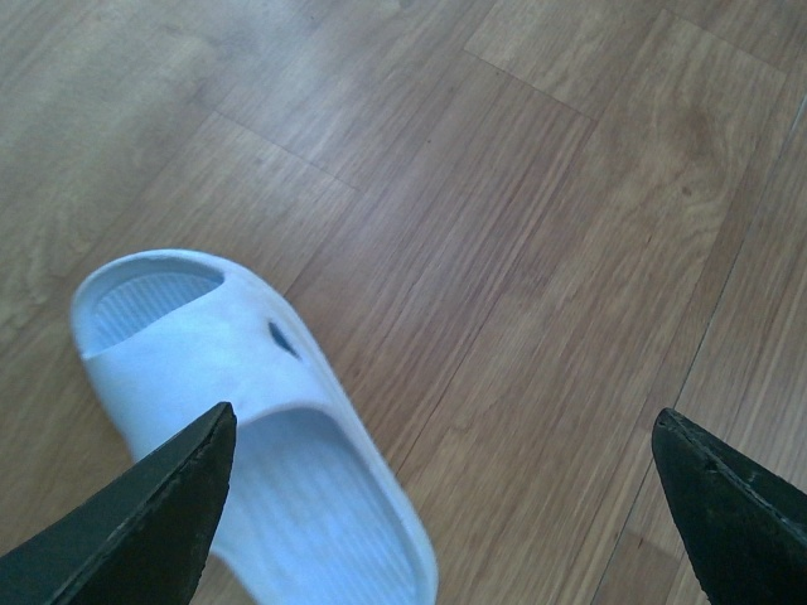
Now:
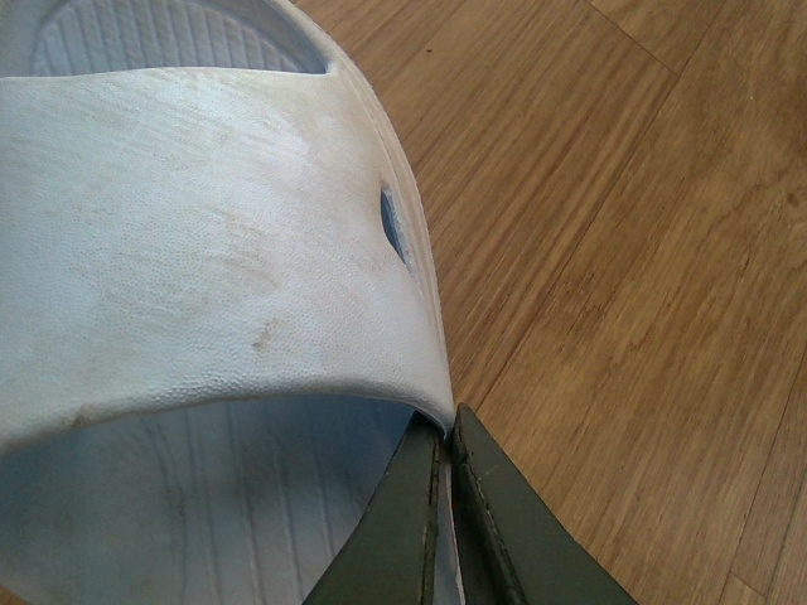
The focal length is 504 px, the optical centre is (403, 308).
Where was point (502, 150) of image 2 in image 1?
[478, 193]
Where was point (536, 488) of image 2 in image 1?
[510, 381]
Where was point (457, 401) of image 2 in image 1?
[461, 338]
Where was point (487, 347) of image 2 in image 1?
[476, 308]
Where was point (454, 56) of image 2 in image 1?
[443, 141]
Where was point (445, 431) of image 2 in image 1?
on the gripper
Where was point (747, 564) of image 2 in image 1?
[647, 418]
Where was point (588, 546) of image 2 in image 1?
[543, 410]
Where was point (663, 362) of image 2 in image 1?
[589, 307]
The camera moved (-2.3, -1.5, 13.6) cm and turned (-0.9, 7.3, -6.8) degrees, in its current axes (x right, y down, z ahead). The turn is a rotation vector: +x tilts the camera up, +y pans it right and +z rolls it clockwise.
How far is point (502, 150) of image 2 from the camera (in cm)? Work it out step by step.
Match in image 1: (478, 193)
Lens distortion: small
Without the rotation = (478, 193) rotated by (0.9, -7.3, 6.8) degrees = (427, 192)
Disparity in x = 427 - 502 = -75 px
Pixels from centre = 427 - 403 = 24 px
Depth = (focal length · move right - pixels from centre · move ahead) / disparity = (504 · (-2.3) - 24 · 13.6) / (-75) = (-1159.2 - 326.4) / (-75) = -1485.6 / (-75) = 19.8 cm
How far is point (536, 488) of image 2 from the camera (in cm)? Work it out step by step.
Match in image 1: (510, 381)
Lens distortion: small
Without the rotation = (510, 381) rotated by (0.9, -7.3, 6.8) degrees = (436, 380)
Disparity in y = 380 - 488 = -108 px
Pixels from centre = 380 - 308 = 72 px
Depth = (focal length · move down - pixels from centre · move ahead) / disparity = (504 · (-1.5) - 72 · 13.6) / (-108) = (-756 - 979.2) / (-108) = -1735.2 / (-108) = 16.1 cm
